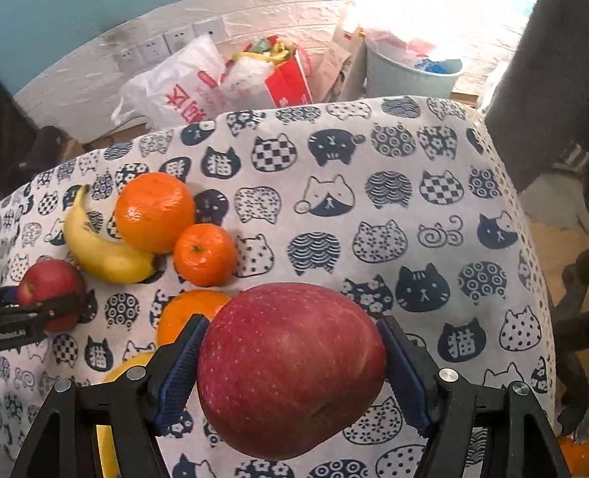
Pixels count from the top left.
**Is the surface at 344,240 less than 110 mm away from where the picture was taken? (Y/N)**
N

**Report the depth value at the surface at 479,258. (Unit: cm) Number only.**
18.0

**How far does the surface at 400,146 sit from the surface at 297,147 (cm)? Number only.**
9.2

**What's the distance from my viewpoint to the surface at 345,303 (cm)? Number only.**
9.6

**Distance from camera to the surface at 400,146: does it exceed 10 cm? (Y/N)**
Y

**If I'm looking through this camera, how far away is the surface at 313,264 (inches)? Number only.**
8.3

